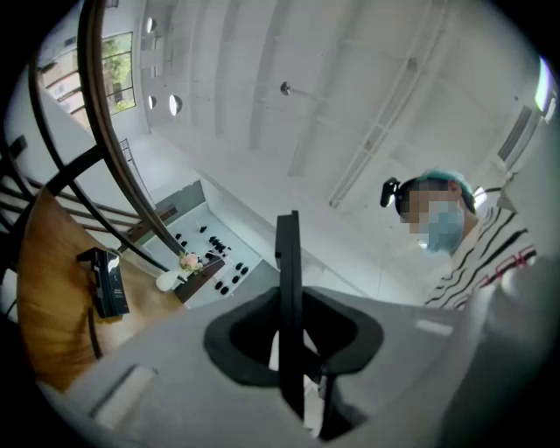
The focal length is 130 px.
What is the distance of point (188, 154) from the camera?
3209 mm

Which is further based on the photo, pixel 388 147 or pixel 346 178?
pixel 346 178

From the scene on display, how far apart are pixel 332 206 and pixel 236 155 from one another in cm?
320.3

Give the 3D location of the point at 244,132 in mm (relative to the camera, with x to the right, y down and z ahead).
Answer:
(-1338, -2934, 3674)

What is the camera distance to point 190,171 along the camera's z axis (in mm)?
3255

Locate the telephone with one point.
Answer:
(108, 281)

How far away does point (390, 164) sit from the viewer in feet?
7.194

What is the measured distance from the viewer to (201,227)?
14.176 feet

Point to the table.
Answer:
(44, 298)

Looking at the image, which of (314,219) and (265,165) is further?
(265,165)

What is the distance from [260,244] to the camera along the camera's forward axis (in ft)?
14.695

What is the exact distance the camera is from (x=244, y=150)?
3.897 meters

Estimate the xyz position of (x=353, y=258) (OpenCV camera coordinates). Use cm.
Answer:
(149.5, 78.3, 274.1)

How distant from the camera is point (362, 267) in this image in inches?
106.46

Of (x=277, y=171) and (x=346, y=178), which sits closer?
(x=346, y=178)

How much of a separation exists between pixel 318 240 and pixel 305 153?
2.237 meters

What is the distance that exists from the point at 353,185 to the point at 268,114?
9.700 ft

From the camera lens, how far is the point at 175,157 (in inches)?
129.58

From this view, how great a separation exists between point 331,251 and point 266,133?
3.622m
